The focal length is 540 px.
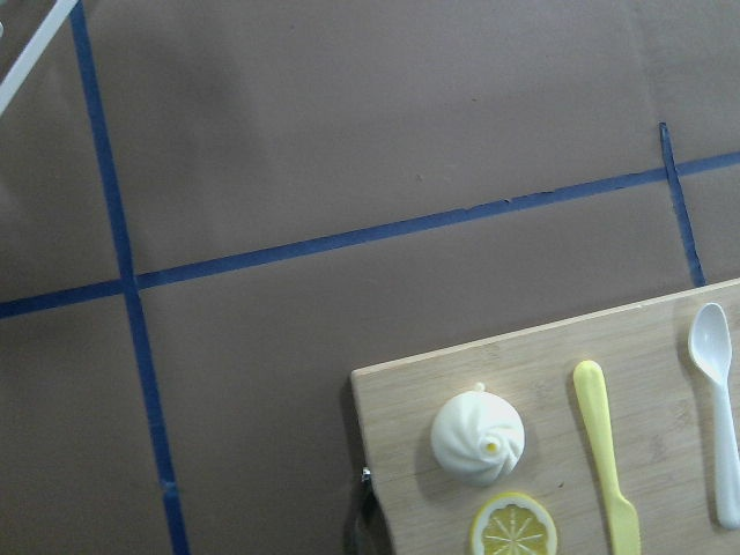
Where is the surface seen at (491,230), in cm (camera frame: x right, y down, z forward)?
(8.9, -3.7, 39.3)

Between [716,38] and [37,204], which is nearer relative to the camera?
[37,204]

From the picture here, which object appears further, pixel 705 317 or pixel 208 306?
pixel 705 317

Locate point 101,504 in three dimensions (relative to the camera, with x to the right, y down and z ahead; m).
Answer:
(-0.172, 0.143, 0.342)

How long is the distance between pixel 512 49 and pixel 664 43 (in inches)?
5.04

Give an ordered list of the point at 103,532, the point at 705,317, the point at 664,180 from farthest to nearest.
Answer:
the point at 664,180, the point at 705,317, the point at 103,532

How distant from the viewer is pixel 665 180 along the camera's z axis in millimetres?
416

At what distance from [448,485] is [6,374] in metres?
0.294

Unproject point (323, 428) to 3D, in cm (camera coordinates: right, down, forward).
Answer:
(-3.2, 10.0, 36.5)

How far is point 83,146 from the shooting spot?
1.178ft

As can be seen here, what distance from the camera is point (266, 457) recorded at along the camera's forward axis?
0.358 metres

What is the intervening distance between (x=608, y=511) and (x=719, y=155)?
0.287m

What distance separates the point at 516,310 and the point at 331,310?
134mm

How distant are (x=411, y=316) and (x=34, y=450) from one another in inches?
10.17

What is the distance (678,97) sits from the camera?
1.389 ft

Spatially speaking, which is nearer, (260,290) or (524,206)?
(260,290)

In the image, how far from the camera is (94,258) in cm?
35.4

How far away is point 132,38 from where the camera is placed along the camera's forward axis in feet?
1.213

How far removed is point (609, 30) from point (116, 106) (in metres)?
0.373

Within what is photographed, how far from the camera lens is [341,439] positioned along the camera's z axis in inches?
14.41

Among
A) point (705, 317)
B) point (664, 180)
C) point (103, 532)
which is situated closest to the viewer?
point (103, 532)

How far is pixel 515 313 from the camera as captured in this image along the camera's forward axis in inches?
15.34

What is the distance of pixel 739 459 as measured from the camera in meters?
0.386
